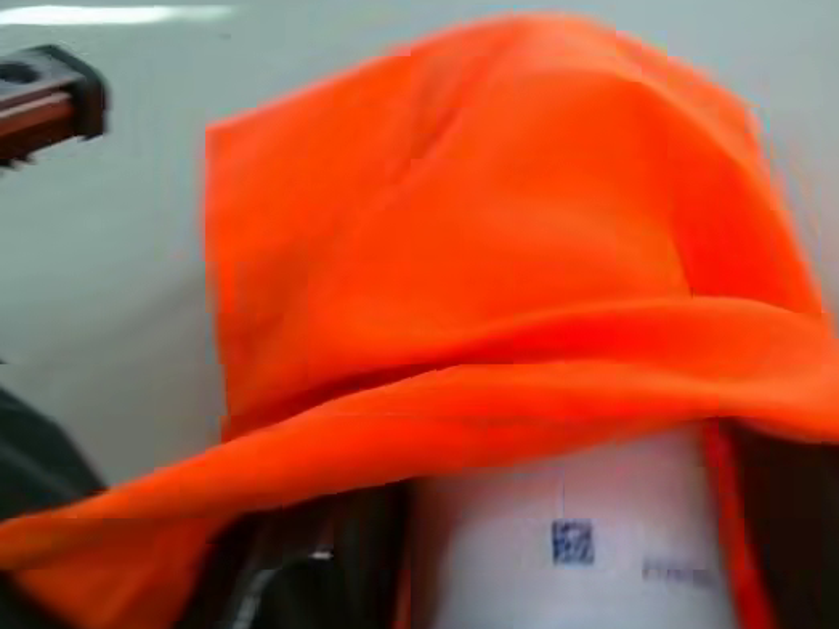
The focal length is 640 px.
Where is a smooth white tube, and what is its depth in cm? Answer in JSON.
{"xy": [571, 586], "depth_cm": 6.2}
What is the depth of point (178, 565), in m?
0.06
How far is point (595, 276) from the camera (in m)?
0.08
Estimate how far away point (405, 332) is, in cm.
7.2
